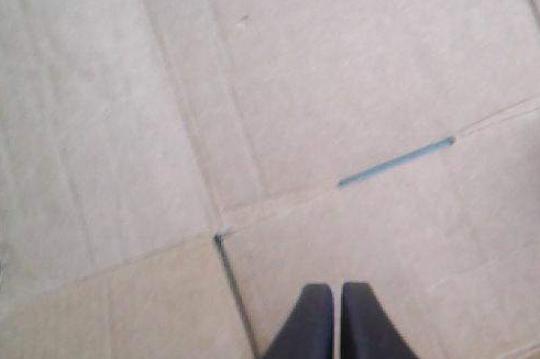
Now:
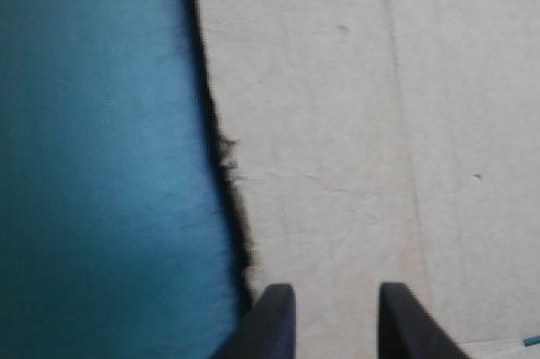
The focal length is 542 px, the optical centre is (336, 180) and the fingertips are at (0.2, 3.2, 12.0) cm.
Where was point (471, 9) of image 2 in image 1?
out of view
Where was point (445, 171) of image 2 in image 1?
[202, 26]
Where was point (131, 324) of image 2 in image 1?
out of view
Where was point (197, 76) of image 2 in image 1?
out of view
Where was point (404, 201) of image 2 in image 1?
[154, 70]
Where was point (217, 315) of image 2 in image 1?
out of view
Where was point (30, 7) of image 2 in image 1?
out of view
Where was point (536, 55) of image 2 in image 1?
out of view
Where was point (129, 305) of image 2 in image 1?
out of view
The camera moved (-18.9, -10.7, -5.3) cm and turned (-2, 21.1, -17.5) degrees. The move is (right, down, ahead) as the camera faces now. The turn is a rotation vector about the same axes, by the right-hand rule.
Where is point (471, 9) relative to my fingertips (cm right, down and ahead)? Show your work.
Same point in image 1: out of view, so can't triangulate
Depth by eye ≈ 28.8 cm
Right of the camera = (x − centre x) × depth ÷ focal length = (471 − 336) × 28.8 ÷ 542 = 7.2 cm
Down from the camera = (y − centre y) × depth ÷ focal length = (9 − 180) × 28.8 ÷ 542 = -9.1 cm
Offset = (right, down, depth) − fingertips = (7.2, -9.1, 28.8) − (0.2, 3.2, 12.0) = (7.0, -12.3, 16.8) cm
Between the fingers? no
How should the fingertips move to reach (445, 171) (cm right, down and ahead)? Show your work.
Same point in image 1: (202, 26)
Lens distortion: small
Corrected for the turn = (202, 26) rotated by (2, -21.1, 17.5) degrees = (28, -95)
Disparity in x = 28 − 445 = -417 px
Pixels from centre = 28 − 336 = -308 px
Depth = (focal length × move right − pixels from centre × move ahead) ÷ disparity = (542 × (-18.9) − (-308) × (-5.3)) ÷ (-417) = (-10243.8 − 1632.4) ÷ (-417) = -11876.2 ÷ (-417) = 28.5 cm
Right of the camera = (x − centre x) × depth ÷ focal length = (445 − 336) × 28.5 ÷ 542 = 5.7 cm
Down from the camera = (y − centre y) × depth ÷ focal length = (171 − 180) × 28.5 ÷ 542 = -0.5 cm
Offset = (right, down, depth) − fingertips = (5.7, -0.5, 28.5) − (0.2, 3.2, 12.0) = (5.5, -3.7, 16.5) cm
Between the fingers? no
